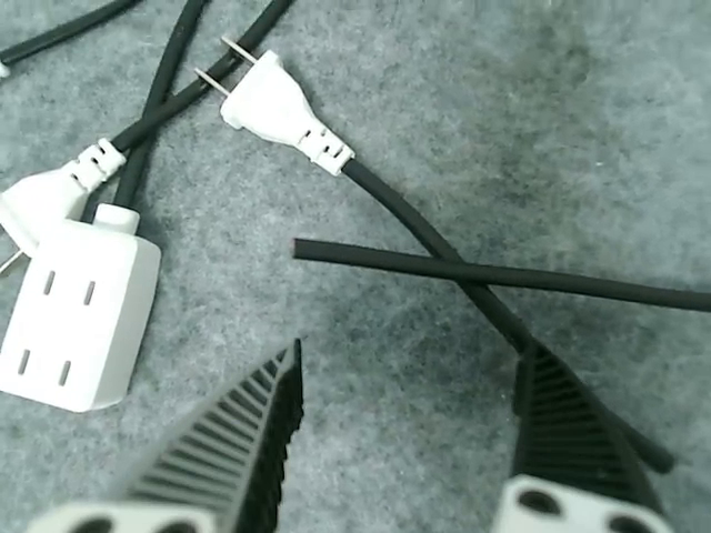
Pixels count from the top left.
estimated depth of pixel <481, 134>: 15.1 cm
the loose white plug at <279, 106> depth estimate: 14.7 cm
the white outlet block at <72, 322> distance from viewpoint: 13.4 cm
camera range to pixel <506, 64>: 15.3 cm
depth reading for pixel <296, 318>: 14.9 cm
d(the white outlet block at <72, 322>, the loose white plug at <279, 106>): 8.2 cm
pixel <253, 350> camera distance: 14.9 cm
